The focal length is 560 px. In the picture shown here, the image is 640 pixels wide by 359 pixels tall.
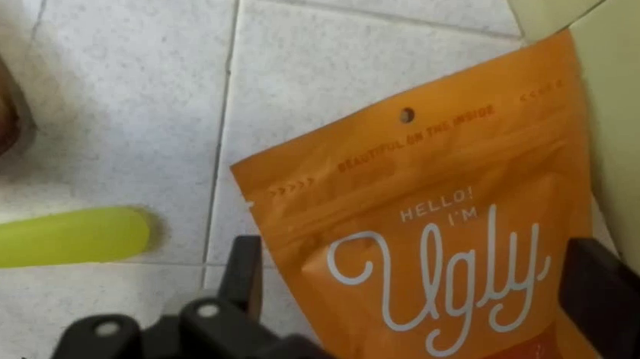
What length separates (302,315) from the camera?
0.820 ft

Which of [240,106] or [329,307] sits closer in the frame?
[240,106]

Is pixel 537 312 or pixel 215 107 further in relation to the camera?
pixel 537 312

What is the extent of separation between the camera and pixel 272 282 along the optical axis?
238 millimetres

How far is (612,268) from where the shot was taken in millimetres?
138

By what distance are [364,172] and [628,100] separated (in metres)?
0.113

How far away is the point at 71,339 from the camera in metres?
0.103

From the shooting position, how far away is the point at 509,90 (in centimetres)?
21.2

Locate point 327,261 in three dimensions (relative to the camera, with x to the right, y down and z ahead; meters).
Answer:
(0.003, 0.034, 0.227)

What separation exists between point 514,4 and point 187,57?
118mm

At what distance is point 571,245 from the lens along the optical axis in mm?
158

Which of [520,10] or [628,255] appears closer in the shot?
[520,10]

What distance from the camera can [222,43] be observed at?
0.626 ft

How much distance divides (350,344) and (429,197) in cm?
7.1

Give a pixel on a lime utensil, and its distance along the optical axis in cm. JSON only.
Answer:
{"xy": [40, 240], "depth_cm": 20.2}

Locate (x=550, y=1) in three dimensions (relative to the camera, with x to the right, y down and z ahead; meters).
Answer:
(0.082, -0.064, 0.204)

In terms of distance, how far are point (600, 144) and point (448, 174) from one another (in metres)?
0.070

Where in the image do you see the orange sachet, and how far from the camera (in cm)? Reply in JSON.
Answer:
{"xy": [421, 174], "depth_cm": 22.0}

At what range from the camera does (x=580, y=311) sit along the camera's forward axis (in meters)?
0.151
